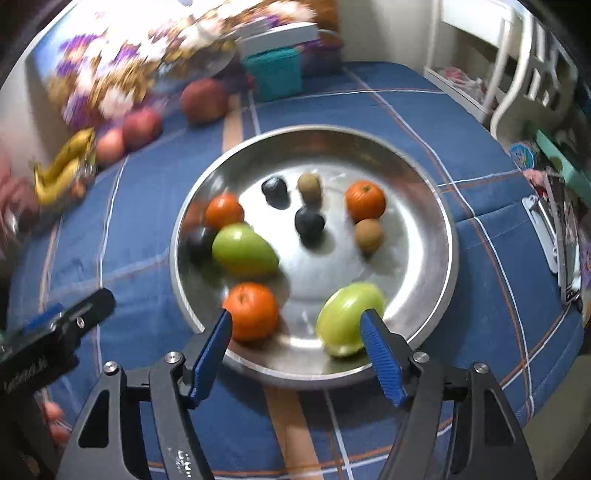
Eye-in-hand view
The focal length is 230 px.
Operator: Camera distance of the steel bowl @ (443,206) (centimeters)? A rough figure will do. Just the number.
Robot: 15
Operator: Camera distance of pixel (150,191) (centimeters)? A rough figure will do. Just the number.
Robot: 24
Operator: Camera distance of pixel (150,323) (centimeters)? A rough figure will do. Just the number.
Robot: 17
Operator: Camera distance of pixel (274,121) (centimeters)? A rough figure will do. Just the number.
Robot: 26
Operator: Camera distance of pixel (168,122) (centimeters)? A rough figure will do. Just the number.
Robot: 32
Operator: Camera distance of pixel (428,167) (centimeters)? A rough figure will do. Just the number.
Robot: 21
